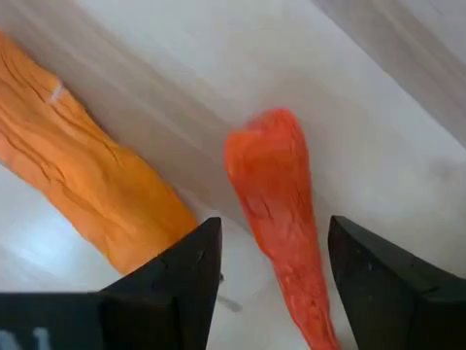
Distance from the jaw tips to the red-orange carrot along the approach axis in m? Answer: 0.014 metres
